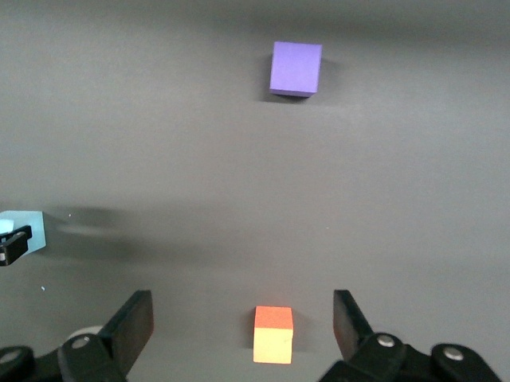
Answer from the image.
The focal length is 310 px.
Operator: How far should the jaws open to grab the orange block at <273, 334>? Answer in centimetres. Leave out the unit.
Robot: 5.9
Operator: Can you estimate how wide the purple block at <296, 61> actually is? Answer in centimetres. Leave out the unit.
Robot: 6.2
Operator: Of the blue block at <21, 218> and the purple block at <296, 61>, which lies nearer to the camera?
Robot: purple block
Operator: Not the pixel distance, the real one: how far is the purple block at <296, 61> from the blue block at <21, 218>? Answer in centimetres. Leave out the unit.
Robot: 48.1
